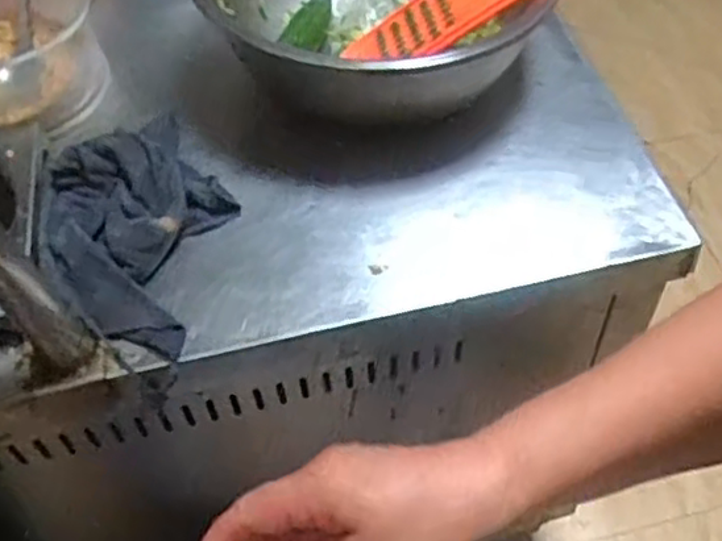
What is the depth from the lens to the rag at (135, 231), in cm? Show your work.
Opposite edges: (166, 117), (167, 362)
Actual span parallel to the image plane ≈ 20.0 cm
Apparent span = √((167 − 166)² + (362 − 117)²) = 245 px
Focal length ≈ 830 px
Distance = focal length × actual span ÷ apparent span = 830 × 20.0 ÷ 245 = 67.8 cm
